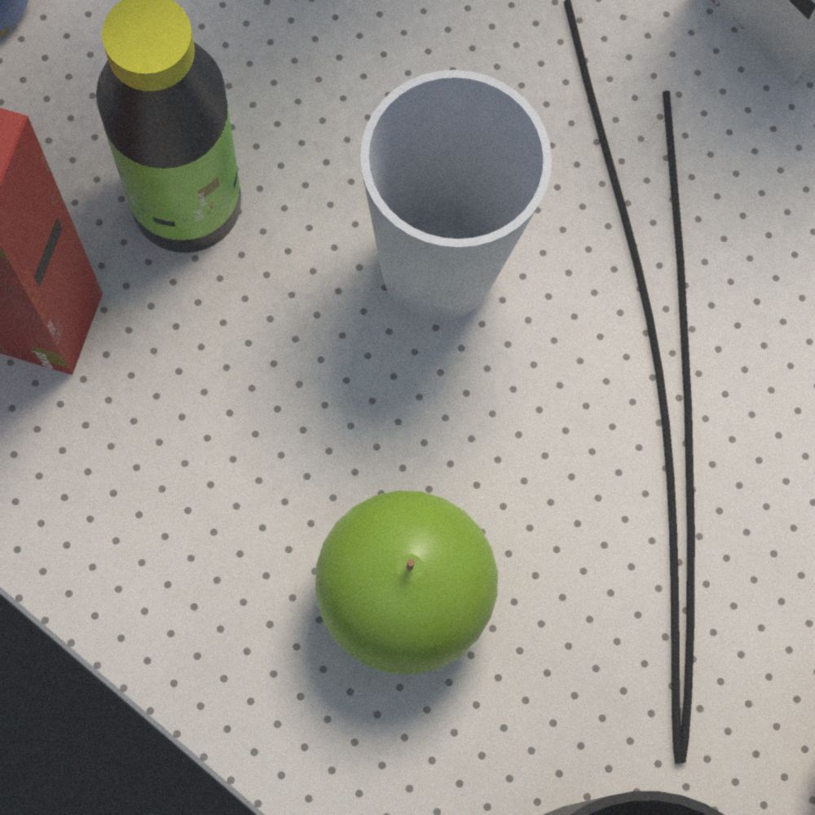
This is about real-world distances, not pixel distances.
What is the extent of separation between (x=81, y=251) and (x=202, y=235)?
62 millimetres

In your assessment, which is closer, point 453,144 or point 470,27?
point 453,144

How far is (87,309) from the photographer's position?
0.66m

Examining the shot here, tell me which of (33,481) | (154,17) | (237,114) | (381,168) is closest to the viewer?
(154,17)

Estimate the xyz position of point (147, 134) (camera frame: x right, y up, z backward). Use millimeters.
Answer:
(-92, 97, -582)

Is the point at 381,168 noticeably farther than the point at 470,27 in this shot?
No

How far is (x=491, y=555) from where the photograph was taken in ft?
2.01

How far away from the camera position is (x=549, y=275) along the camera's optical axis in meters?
0.69

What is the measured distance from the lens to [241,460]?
664mm

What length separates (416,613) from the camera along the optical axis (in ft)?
1.93

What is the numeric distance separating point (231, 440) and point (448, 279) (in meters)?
0.12

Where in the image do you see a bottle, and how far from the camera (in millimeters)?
[168,126], 579 millimeters

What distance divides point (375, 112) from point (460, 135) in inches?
2.09

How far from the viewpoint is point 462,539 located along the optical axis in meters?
0.60

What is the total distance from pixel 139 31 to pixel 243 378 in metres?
0.17

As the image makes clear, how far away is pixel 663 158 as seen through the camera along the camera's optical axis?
707 mm

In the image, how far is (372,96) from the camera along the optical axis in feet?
2.33

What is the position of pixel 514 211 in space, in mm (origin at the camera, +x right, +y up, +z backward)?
(41, 76, -633)
